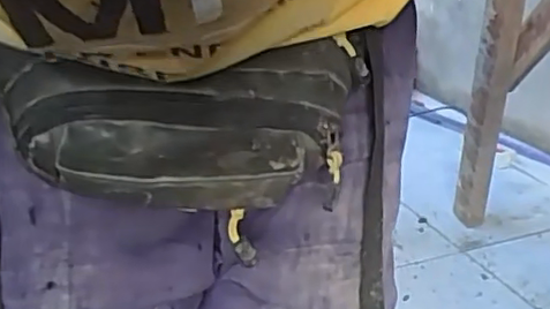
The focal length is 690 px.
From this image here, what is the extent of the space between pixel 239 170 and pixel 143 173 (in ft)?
0.17

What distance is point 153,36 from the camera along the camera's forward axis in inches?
11.12

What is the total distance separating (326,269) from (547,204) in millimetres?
1182

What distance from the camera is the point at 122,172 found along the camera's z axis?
0.38 meters

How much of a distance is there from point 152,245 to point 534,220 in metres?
1.19

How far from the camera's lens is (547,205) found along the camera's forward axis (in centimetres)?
151.2

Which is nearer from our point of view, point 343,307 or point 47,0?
point 47,0

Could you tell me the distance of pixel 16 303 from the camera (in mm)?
434

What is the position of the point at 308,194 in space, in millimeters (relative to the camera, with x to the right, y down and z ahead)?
(24, 28, 484)

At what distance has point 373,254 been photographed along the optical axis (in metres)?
0.49

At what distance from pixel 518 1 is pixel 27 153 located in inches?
38.32

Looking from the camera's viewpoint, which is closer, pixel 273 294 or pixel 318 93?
pixel 318 93

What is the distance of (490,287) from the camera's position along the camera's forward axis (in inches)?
47.70

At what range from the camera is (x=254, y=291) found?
492 mm

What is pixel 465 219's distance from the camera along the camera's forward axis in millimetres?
1439

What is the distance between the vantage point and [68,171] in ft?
1.24

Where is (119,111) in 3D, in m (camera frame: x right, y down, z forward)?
(-0.080, -0.023, 0.367)

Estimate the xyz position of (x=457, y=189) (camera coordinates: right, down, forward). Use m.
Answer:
(0.384, 0.074, 1.436)

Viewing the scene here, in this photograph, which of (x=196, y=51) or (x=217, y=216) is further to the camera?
(x=217, y=216)

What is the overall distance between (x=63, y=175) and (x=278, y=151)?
4.56 inches

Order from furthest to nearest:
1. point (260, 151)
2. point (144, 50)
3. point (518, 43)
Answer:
point (518, 43) > point (260, 151) > point (144, 50)

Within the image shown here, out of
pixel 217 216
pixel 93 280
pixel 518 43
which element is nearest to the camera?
pixel 93 280
